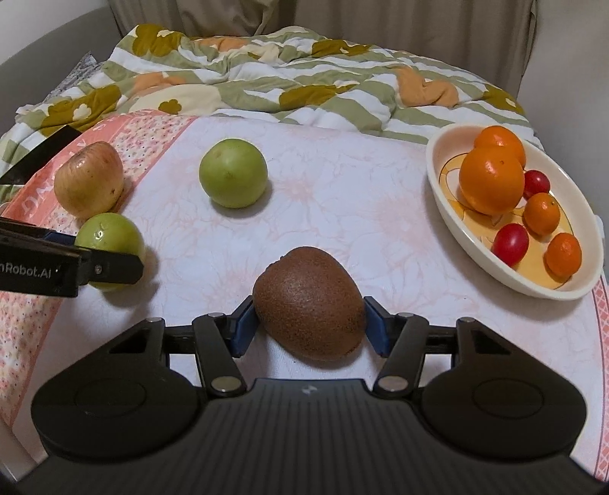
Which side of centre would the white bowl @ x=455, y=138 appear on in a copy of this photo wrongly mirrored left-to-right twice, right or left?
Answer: right
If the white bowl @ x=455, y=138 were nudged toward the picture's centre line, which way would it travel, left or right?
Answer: left
